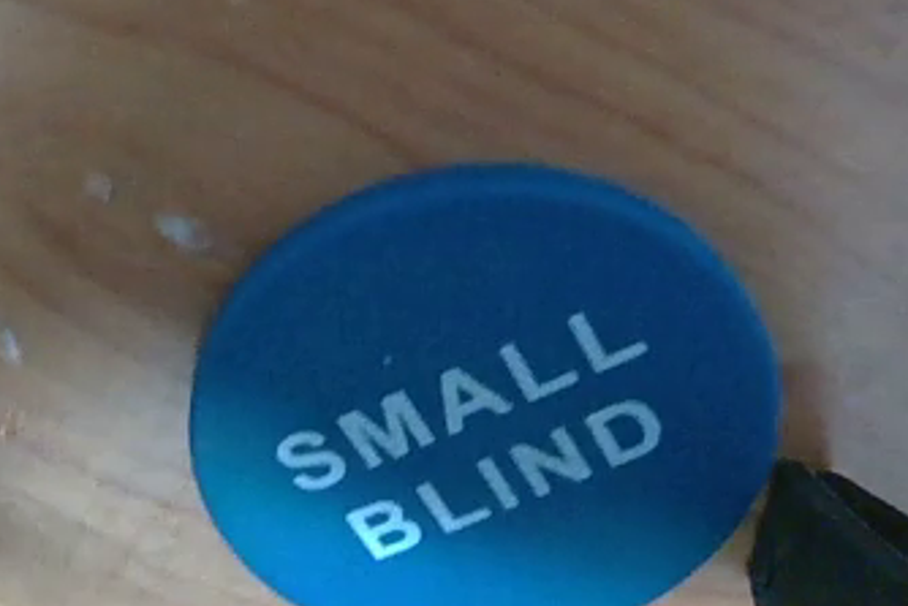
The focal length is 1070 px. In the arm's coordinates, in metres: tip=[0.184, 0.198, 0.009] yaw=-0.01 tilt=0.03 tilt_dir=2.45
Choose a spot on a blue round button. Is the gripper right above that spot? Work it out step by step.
Blue round button: pixel (485, 406)
Where the gripper would land: (334, 527)
Gap right in the image ≈ 0.013 m
Gap up in the image ≈ 0.016 m
Image right, in the arm's axes = (cos(yaw), sin(yaw)) = (cos(-0.01), sin(-0.01)) = (1.000, -0.010)
Image up, in the arm's axes = (-sin(yaw), cos(yaw)) = (0.010, 1.000)
Move = gap right × image right + gap up × image up = 0.013 × (1.000, -0.010) + 0.016 × (0.010, 1.000) = (0.013, 0.016) m
Target = tip + move = (0.184, 0.198) + (0.013, 0.016) = (0.197, 0.214) m
Length of the move = √(0.013² + 0.016²) = 0.021 m
Lined up (within 0.02 m)? 0.021 ≥ 0.02, so no
